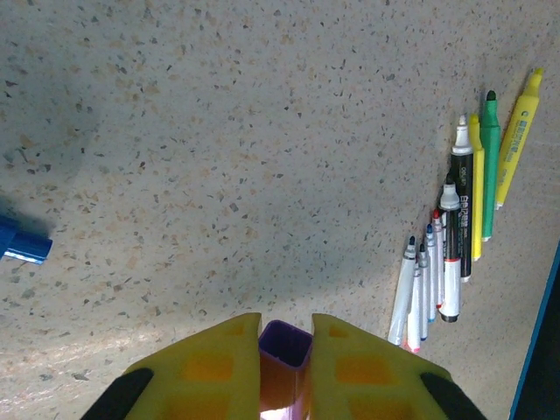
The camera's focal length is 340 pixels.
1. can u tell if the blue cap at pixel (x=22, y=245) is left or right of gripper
left
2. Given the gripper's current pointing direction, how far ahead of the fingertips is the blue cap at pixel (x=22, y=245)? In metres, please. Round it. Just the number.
0.02
